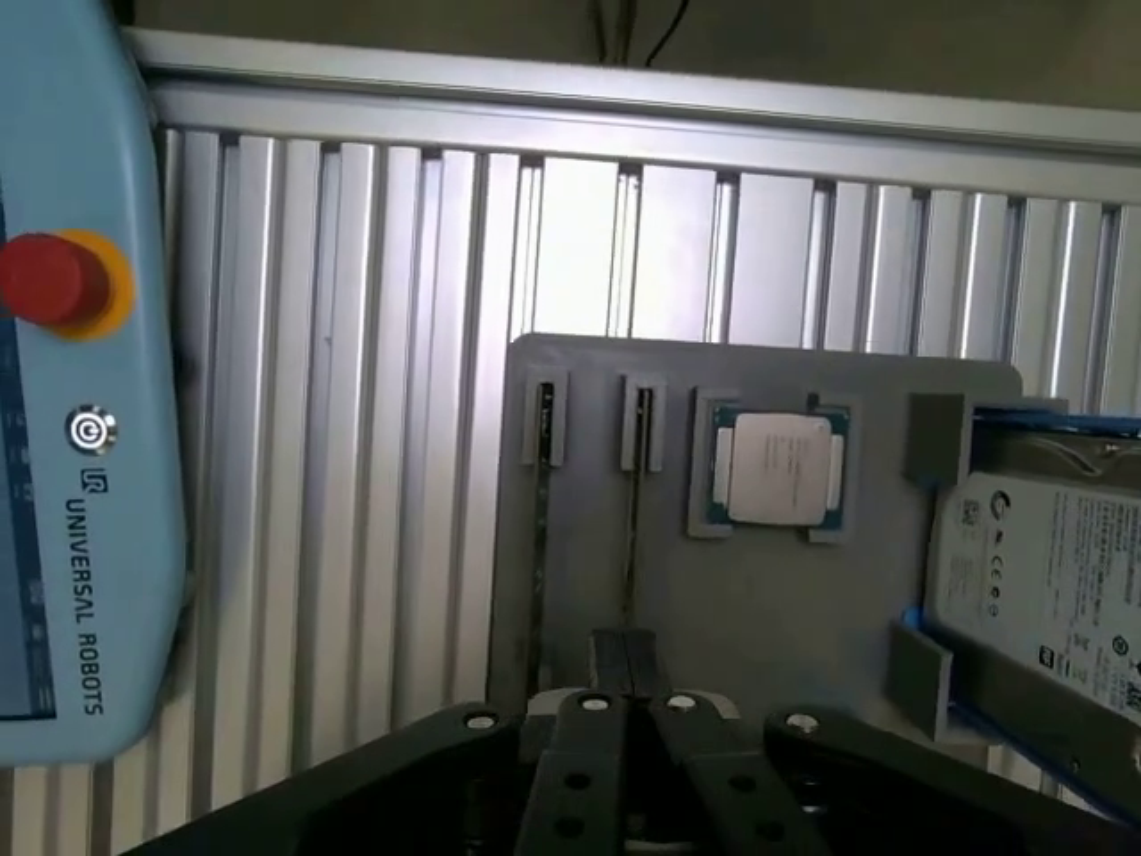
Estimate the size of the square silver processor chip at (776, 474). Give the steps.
Real size ~ 4.2 cm
Edge pixels: (776, 414), (776, 525)
Apparent size = 525 - 414 = 111 px
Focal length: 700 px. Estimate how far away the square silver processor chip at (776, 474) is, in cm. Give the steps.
Distance = focal length * real size / apparent size = 700 * 4.2 / 111 = 26.5 cm
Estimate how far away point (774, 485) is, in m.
0.267
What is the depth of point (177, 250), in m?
0.280
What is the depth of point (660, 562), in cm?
28.1
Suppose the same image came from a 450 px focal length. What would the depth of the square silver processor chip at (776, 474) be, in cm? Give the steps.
Distance = focal length * real size / apparent size = 450 * 4.2 / 111 = 17.0 cm
